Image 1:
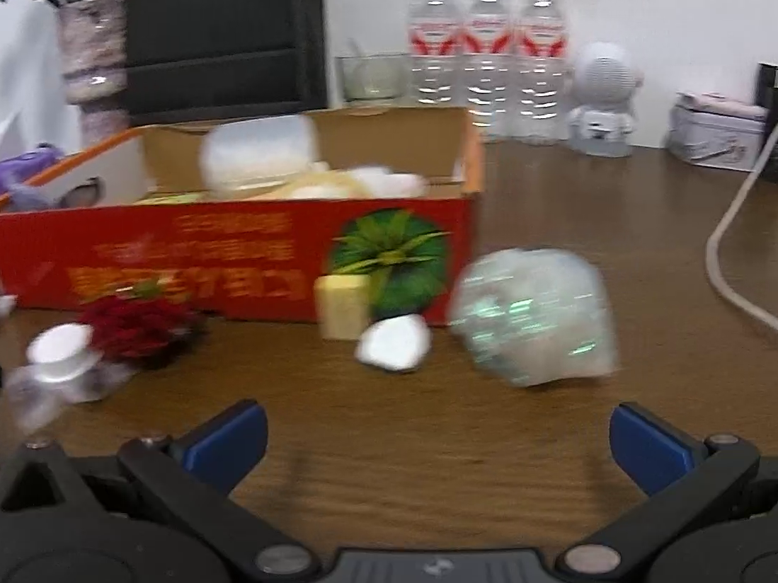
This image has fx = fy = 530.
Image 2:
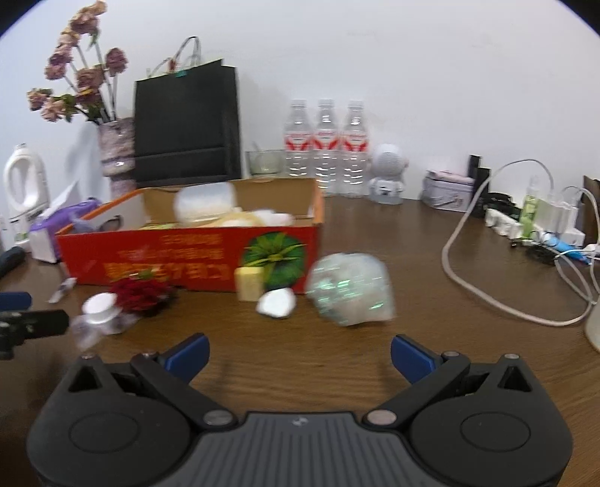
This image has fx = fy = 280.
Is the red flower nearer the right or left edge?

Left

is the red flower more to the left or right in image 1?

Left

